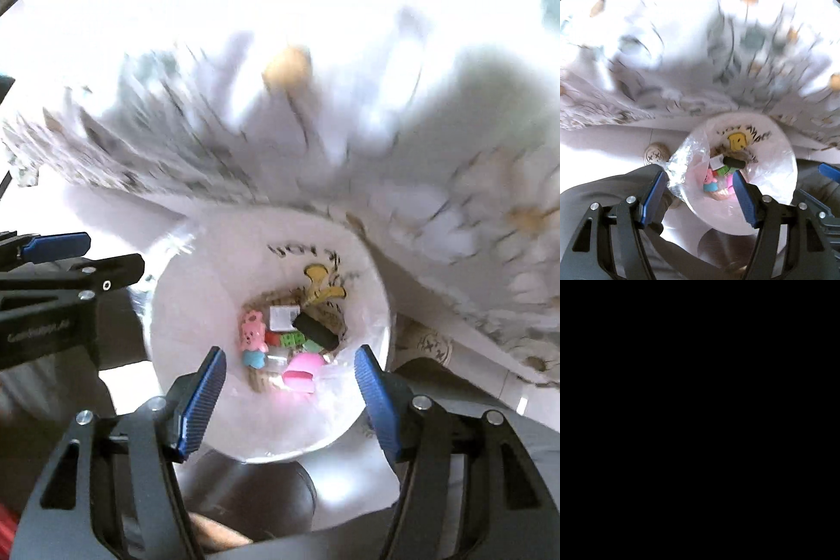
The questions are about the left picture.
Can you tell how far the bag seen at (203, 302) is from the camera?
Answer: 31.8cm
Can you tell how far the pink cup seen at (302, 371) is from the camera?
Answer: 41.4cm
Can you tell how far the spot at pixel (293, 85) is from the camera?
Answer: 6.5cm
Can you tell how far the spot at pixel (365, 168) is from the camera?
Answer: 8.1cm
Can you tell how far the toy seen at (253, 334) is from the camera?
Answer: 44.4cm
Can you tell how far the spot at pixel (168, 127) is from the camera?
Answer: 11.5cm
